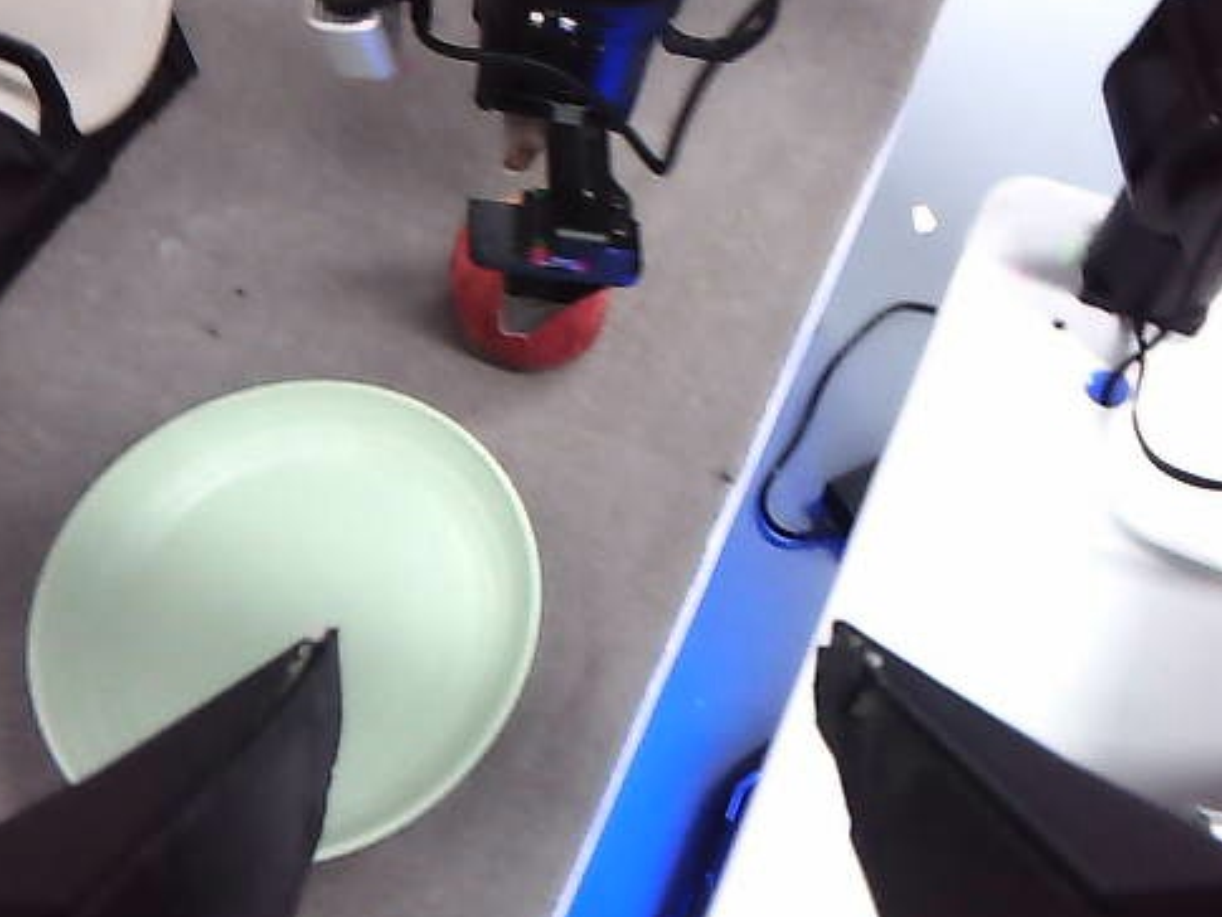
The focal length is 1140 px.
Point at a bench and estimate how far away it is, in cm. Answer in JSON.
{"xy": [263, 255], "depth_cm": 55.7}
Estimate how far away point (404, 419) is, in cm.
49.4
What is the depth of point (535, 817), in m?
0.438
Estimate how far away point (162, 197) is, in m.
0.574
